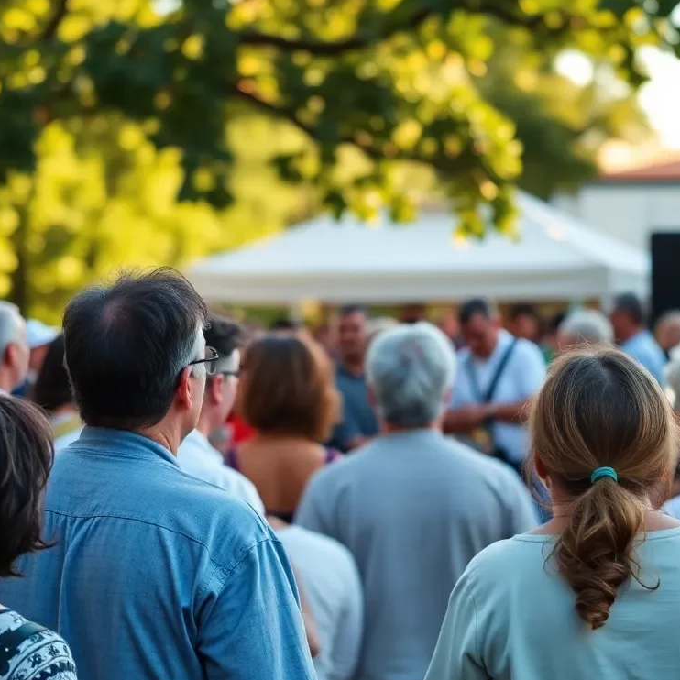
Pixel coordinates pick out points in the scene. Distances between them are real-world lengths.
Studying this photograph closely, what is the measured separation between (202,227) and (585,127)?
47.9 ft

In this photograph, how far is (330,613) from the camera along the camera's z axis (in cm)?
387

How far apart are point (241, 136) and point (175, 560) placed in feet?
130

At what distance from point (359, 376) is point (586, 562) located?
637 centimetres

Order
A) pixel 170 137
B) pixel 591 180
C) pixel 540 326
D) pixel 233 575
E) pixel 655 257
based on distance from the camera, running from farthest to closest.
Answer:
pixel 591 180 > pixel 540 326 > pixel 655 257 > pixel 170 137 > pixel 233 575

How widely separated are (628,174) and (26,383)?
1841 inches

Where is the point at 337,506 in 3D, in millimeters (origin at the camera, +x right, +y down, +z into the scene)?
(-7, 526, 4277)

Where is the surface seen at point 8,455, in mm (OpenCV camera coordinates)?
(-475, 166, 1947)

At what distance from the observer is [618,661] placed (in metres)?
2.28

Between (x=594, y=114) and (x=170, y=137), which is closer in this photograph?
(x=170, y=137)

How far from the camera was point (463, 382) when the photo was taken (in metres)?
8.97

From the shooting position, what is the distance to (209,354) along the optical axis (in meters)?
2.43

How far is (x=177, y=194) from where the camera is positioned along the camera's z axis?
9.78 metres

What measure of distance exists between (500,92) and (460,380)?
99.5ft

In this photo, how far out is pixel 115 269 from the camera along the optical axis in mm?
2664

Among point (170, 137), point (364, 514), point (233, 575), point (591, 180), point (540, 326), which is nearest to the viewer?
point (233, 575)

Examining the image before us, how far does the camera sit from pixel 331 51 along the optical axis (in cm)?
1155

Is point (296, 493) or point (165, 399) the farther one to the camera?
point (296, 493)

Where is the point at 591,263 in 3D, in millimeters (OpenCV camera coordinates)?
(2575, -783, 13882)

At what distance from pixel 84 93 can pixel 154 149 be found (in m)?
0.74

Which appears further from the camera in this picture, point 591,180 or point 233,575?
point 591,180

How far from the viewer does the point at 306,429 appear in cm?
450

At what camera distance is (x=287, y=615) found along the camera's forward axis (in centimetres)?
220
